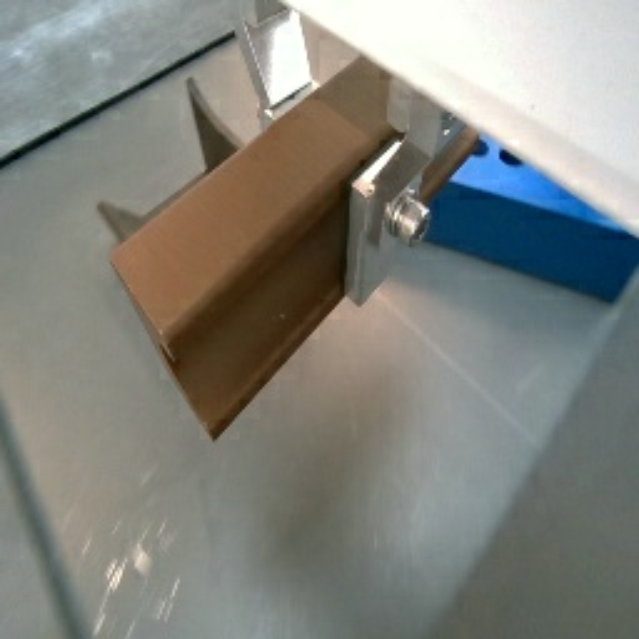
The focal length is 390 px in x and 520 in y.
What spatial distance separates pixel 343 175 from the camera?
10.7 centimetres

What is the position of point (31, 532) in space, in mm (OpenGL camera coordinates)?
(-166, -95, -229)

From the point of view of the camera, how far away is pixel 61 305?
0.314 meters

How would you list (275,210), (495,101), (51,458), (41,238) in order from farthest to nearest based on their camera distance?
(41,238) → (51,458) → (275,210) → (495,101)

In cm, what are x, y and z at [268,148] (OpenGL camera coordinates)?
(-1.3, 3.7, -11.1)

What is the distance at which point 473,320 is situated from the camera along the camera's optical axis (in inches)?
11.34

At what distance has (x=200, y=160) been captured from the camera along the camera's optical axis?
15.49 inches

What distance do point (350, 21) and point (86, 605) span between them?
25.0cm

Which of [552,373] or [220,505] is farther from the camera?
[552,373]

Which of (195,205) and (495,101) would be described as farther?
(195,205)

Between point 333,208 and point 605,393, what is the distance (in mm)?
228

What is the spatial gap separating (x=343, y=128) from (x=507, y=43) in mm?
59

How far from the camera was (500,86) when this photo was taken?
0.063 metres

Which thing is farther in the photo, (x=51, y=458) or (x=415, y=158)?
(x=51, y=458)

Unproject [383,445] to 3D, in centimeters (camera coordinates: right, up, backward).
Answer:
(4.5, -6.0, -24.8)

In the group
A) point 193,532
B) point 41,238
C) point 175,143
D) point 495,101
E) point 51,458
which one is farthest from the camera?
point 175,143

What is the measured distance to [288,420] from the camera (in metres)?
0.259

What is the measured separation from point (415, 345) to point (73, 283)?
0.281 metres

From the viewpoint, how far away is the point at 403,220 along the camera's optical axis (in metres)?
0.105

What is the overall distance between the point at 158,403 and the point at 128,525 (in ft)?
0.203

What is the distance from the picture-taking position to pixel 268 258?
97 millimetres

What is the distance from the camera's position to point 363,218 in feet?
0.352

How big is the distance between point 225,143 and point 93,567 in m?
0.241
